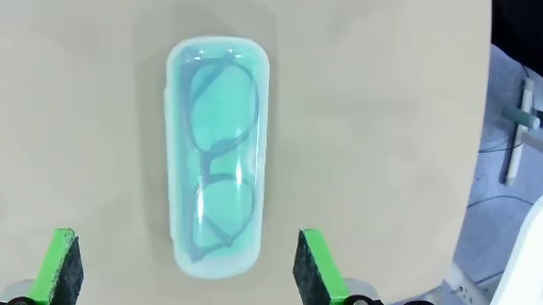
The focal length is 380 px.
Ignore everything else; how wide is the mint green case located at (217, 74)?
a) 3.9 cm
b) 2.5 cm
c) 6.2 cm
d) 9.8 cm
c
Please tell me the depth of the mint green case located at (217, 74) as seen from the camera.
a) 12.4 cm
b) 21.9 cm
b
